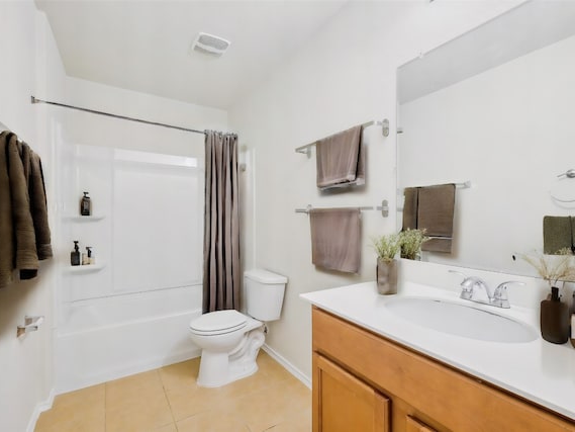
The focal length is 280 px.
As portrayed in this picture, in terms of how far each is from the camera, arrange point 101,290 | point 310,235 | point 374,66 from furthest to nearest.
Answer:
1. point 101,290
2. point 310,235
3. point 374,66

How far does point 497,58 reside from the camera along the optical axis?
1116mm

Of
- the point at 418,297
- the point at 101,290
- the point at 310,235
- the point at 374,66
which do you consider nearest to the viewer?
the point at 418,297

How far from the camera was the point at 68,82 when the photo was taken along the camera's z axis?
7.97ft

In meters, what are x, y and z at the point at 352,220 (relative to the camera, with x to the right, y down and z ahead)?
(0.37, 0.02, 1.63)

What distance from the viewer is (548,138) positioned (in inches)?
38.7

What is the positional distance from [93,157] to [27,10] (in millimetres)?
1126

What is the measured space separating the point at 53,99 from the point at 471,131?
260 cm

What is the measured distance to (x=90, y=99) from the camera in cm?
253

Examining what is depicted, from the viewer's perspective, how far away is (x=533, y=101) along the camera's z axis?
1.02 metres

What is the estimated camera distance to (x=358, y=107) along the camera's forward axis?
1.65 metres

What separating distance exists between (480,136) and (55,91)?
2689 millimetres

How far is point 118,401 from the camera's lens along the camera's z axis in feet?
6.23

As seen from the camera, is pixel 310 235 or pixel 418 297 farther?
pixel 310 235

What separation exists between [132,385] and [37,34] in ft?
8.01

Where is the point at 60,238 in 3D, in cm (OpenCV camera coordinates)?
(-164, 16, 201)

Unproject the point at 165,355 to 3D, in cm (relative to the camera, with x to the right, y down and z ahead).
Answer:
(-106, 121, 242)

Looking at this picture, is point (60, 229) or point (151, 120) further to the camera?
point (151, 120)

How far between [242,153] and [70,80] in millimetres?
1601

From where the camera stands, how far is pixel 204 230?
8.85 ft

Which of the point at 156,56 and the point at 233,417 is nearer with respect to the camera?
the point at 233,417

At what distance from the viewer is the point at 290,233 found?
223cm

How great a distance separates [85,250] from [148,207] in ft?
2.00
